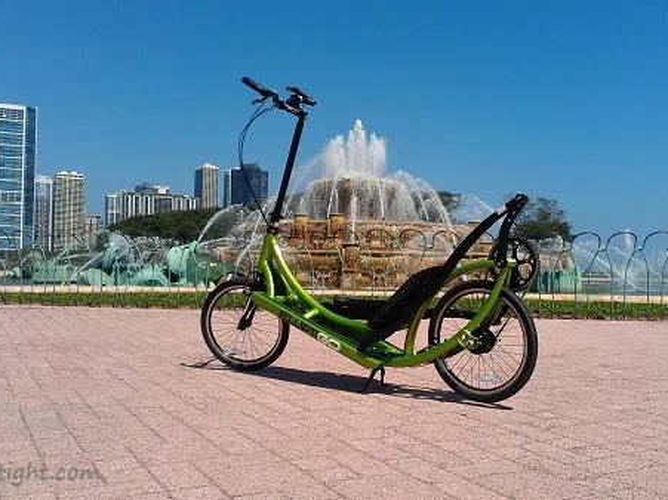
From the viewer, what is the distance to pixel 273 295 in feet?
19.0

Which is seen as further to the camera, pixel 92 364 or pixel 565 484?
pixel 92 364

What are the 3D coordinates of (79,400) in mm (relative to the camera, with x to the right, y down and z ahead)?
(-1562, 922, 4675)

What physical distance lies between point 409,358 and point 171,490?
2.33m

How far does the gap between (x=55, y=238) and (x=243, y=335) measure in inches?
512

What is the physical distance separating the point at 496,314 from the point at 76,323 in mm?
6700

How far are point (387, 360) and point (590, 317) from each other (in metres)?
7.76

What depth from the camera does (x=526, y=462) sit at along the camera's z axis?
3385 millimetres

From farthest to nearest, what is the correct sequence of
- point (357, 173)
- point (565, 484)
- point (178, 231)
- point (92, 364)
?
point (178, 231) > point (357, 173) > point (92, 364) > point (565, 484)

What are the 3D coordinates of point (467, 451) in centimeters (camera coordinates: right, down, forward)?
(63, 96, 355)

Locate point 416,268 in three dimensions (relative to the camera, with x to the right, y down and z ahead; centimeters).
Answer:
(217, 48, 1968)

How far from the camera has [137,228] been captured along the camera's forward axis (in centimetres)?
6948

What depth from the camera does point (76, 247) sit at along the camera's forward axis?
21545 millimetres

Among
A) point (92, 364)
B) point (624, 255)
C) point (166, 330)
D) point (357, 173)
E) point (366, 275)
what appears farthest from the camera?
point (357, 173)

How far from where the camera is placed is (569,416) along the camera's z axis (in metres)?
4.38

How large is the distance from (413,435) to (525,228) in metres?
44.8

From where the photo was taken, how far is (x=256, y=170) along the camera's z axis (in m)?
6.72

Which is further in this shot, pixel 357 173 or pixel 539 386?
pixel 357 173

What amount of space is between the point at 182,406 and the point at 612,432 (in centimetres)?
245

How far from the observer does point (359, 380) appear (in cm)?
560

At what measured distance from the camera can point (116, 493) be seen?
9.47 ft

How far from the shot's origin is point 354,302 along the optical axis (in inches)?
214

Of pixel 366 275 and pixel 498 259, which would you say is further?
pixel 366 275
